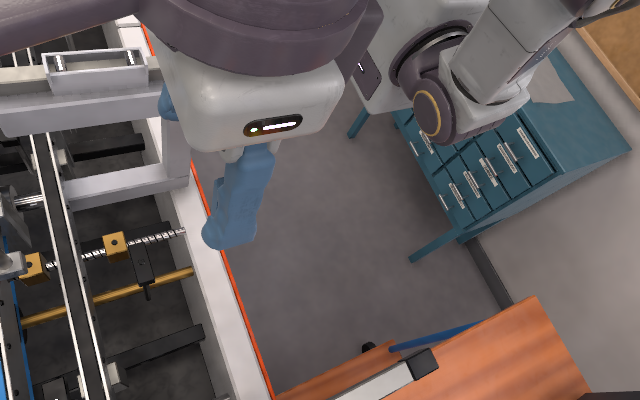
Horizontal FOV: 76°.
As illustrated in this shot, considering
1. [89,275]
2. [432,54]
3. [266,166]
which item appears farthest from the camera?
[89,275]

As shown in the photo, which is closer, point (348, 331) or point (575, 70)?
point (575, 70)

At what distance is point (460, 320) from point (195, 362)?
1.256 metres

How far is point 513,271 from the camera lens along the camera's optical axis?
1.907 metres

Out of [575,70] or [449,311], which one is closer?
[575,70]

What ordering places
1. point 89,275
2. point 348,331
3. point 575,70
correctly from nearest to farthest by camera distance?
1. point 89,275
2. point 575,70
3. point 348,331

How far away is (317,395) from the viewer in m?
1.363

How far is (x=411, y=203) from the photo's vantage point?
213.1 cm

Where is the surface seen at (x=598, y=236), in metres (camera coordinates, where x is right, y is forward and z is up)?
(1.043, 1.527, -0.137)

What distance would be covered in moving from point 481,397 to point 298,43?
0.866 meters

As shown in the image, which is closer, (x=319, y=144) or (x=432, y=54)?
(x=432, y=54)

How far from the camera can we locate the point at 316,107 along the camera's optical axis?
0.123 meters

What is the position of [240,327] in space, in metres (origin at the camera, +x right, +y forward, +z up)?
(-0.173, 0.888, -0.278)

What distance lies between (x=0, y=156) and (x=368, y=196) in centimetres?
147.3

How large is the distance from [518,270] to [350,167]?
0.932 m

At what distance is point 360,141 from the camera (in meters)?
2.207

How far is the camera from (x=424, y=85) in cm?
48.5

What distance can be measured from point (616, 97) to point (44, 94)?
1.605 meters

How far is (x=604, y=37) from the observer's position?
134.1 cm

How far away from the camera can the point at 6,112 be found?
571mm

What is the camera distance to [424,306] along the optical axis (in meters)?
1.890

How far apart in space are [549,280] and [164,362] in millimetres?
1550

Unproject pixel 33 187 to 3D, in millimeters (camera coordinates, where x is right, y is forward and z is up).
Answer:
(-891, 1269, 39)
